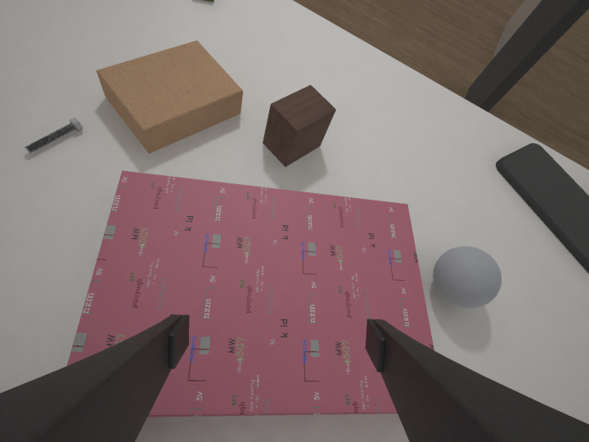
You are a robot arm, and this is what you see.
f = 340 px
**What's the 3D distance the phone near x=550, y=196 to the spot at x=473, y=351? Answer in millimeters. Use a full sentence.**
The distance from the phone near x=550, y=196 to the spot at x=473, y=351 is 201 millimeters.

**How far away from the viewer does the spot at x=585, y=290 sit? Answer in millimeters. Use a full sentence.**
From where the picture was taken, the spot at x=585, y=290 is about 318 millimeters away.

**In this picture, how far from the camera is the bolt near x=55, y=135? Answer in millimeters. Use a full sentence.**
The distance from the camera to the bolt near x=55, y=135 is 265 millimeters.

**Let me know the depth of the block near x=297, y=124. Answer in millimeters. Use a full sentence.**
The distance from the camera to the block near x=297, y=124 is 268 millimeters.

